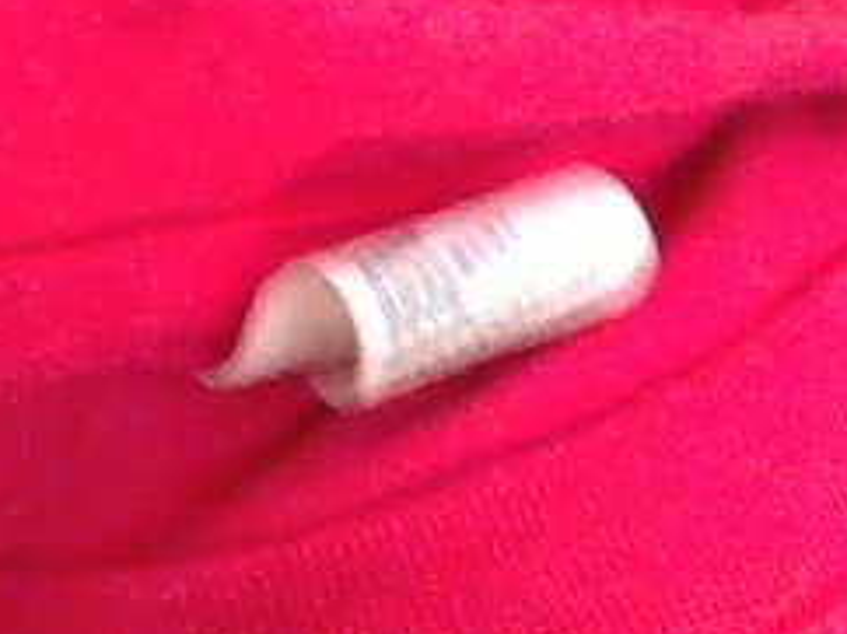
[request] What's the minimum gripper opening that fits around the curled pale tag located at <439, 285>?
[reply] 0.012 m
